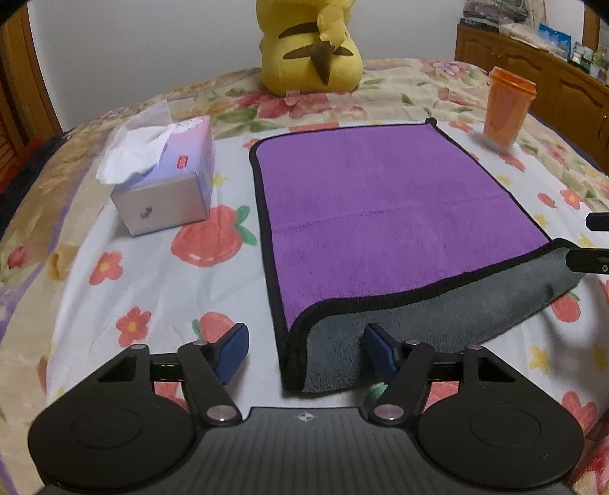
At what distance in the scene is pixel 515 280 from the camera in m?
0.18

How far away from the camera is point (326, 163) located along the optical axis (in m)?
0.30

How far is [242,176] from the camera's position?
0.30 metres

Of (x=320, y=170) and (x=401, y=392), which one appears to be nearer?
(x=401, y=392)

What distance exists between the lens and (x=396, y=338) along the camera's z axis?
0.16 meters

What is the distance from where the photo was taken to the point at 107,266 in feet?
0.72

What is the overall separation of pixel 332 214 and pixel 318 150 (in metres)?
0.12

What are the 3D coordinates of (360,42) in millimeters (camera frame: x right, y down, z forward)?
(299, -1251, 1216)

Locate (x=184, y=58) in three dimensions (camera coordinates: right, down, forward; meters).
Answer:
(-0.633, -1.052, 1.068)

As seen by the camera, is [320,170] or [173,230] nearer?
[173,230]

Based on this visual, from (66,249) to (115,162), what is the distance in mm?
154

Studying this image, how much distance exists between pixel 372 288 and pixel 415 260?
47 millimetres

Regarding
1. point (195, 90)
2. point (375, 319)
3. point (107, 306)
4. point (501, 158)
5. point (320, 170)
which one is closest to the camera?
point (375, 319)

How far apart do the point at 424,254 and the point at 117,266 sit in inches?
10.65

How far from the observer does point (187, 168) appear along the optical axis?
0.22m

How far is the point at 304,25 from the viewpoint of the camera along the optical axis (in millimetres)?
425

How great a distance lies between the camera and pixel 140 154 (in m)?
0.23

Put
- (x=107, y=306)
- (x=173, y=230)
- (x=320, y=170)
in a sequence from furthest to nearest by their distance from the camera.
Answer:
(x=320, y=170) > (x=173, y=230) > (x=107, y=306)

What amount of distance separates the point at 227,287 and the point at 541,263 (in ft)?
0.88

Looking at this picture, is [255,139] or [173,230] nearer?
[173,230]

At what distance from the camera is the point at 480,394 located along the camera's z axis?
6.0 centimetres

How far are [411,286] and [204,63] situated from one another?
153.0cm

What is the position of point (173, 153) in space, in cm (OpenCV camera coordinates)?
(-12.5, -10.3, 23.0)
